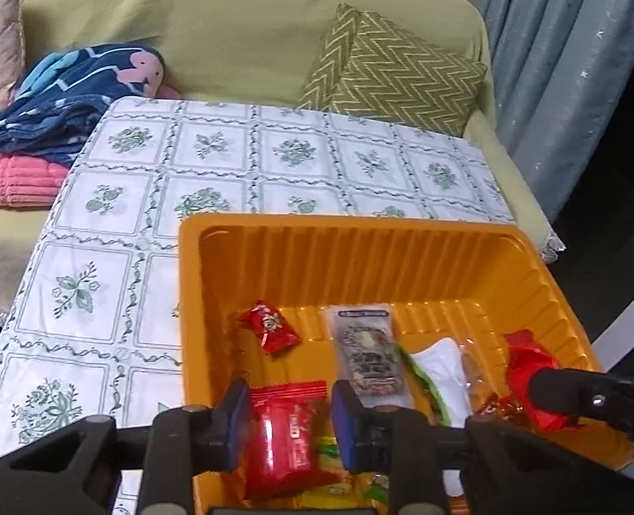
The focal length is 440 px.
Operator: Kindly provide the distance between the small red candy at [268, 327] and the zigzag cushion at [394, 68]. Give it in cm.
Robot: about 87 cm
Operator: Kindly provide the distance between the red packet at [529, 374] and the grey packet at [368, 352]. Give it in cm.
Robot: about 11 cm
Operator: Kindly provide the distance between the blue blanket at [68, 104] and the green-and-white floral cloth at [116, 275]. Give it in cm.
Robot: about 60 cm
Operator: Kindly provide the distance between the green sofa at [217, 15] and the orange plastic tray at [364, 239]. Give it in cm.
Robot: about 96 cm
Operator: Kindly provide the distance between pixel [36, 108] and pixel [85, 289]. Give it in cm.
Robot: about 67 cm
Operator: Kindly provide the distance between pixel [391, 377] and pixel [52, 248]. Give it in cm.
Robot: about 27 cm
